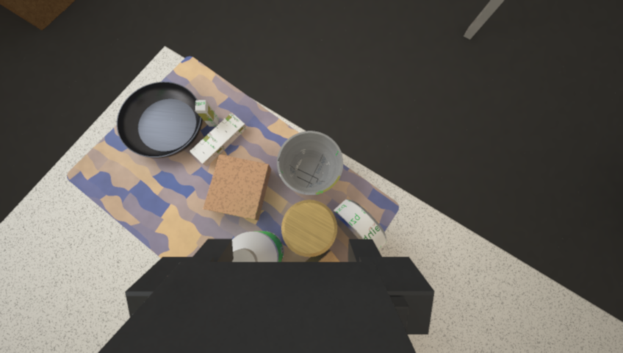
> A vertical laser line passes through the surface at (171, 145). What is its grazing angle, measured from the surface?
89°
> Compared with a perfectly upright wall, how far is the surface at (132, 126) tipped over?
57°
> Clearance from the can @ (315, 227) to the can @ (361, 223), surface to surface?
0.3 inches
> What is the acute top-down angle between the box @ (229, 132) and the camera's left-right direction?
48°
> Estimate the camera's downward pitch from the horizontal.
77°
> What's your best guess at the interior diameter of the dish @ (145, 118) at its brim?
5.4 inches
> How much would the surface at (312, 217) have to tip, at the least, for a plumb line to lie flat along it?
90°
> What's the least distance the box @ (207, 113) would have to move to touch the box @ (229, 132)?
0.3 inches
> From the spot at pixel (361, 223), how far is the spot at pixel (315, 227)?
2.9 inches
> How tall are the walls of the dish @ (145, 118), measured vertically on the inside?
1.0 inches
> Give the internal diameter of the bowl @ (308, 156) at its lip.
3.8 inches
